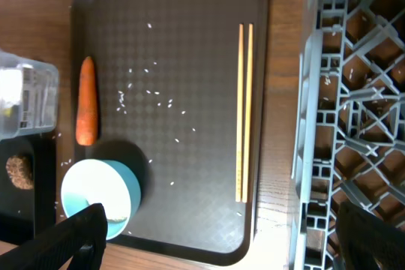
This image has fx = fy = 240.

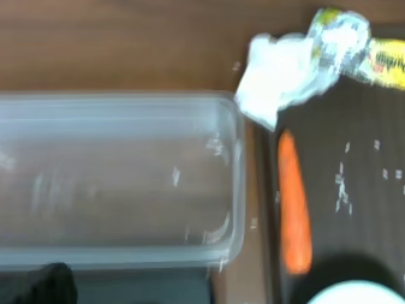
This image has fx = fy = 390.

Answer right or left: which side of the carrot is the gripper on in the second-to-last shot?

right

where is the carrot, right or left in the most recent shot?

right

